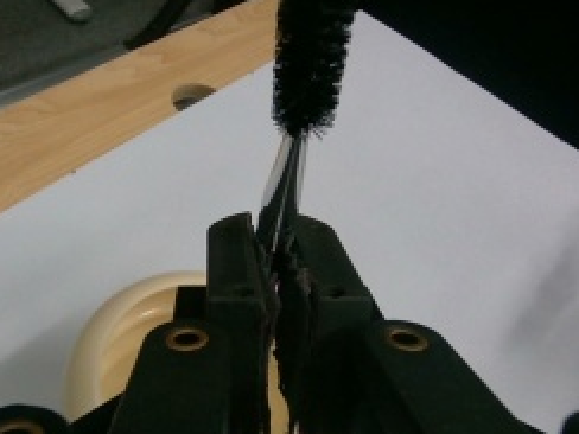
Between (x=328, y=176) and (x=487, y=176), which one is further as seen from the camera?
(x=487, y=176)

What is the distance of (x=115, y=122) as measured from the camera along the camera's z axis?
41.0 centimetres

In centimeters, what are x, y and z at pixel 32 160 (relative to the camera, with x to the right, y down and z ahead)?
(-19.0, -4.3, 36.1)

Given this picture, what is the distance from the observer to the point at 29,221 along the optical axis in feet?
1.01

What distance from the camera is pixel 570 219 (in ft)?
1.59

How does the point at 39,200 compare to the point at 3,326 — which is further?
the point at 39,200

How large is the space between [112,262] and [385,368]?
272mm

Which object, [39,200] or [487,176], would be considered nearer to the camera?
[39,200]

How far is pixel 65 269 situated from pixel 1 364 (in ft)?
0.22

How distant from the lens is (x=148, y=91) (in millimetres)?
444

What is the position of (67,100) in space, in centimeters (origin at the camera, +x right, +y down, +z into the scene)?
(-18.2, -9.6, 40.7)

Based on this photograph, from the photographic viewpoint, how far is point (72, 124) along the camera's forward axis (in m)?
0.39

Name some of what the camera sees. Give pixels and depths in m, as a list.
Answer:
- bristly brush [309,39]: 0.085 m

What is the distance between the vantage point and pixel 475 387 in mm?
67

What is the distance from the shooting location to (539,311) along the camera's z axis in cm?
40.5

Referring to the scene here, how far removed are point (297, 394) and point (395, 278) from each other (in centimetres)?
30.3

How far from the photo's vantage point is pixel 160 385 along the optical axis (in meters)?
0.06

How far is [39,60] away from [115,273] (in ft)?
3.81
